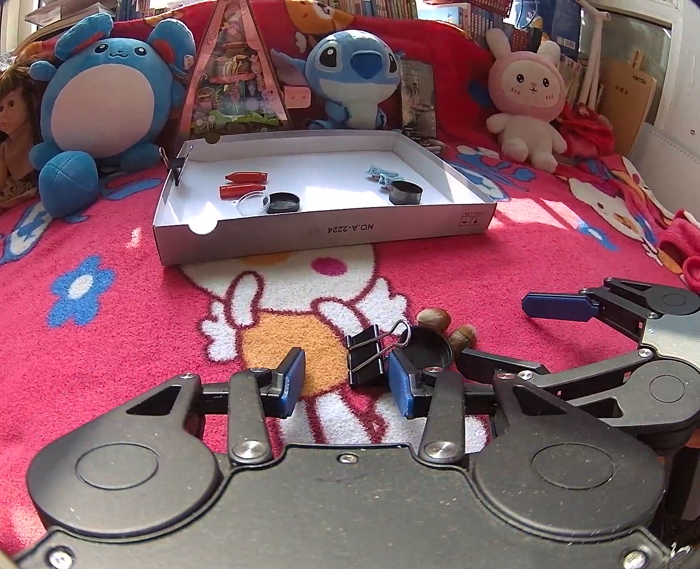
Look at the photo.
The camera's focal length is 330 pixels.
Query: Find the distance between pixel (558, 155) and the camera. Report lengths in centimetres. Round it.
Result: Around 54 cm.
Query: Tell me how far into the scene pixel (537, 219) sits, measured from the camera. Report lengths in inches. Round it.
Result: Approximately 14 in.
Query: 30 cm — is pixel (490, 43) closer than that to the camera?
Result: no
